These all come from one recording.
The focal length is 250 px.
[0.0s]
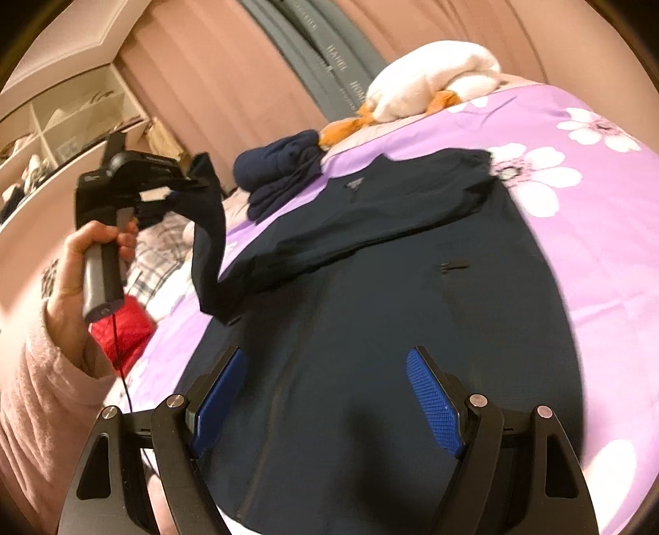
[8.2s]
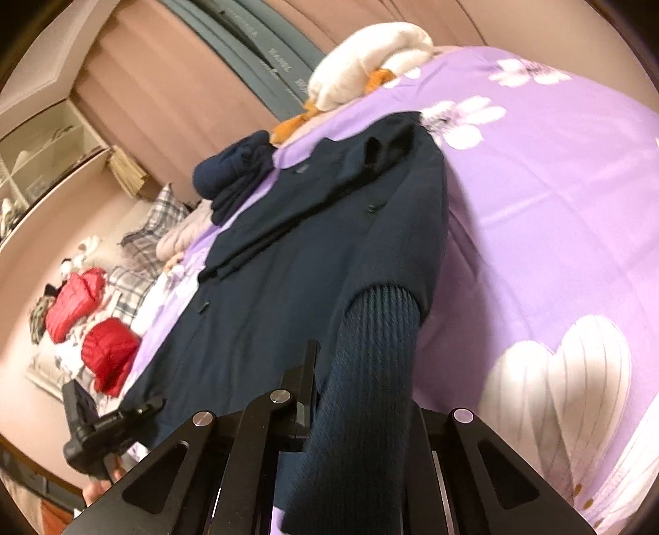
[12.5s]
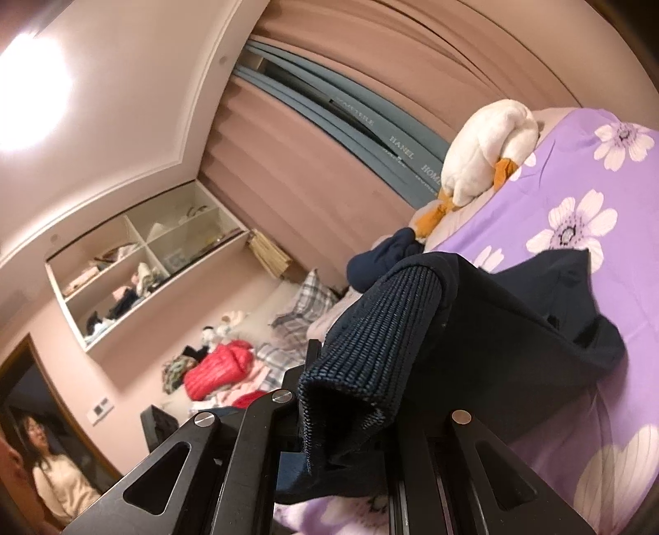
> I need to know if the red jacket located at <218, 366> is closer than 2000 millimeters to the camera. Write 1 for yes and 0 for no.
1
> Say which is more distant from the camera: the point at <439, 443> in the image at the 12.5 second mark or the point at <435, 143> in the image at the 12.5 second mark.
the point at <435, 143> in the image at the 12.5 second mark
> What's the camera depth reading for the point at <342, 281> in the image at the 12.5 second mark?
about 1997 millimeters
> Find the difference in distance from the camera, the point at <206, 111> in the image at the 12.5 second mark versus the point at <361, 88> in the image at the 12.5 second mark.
about 386 millimeters
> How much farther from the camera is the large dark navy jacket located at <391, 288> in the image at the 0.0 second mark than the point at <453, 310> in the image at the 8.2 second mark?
123 millimeters
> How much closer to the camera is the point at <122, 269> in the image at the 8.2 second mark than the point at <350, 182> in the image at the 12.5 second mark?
579 millimeters
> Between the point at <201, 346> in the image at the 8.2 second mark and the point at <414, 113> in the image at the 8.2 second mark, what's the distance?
about 501 millimeters
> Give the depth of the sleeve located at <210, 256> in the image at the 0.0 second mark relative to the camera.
about 319 millimeters
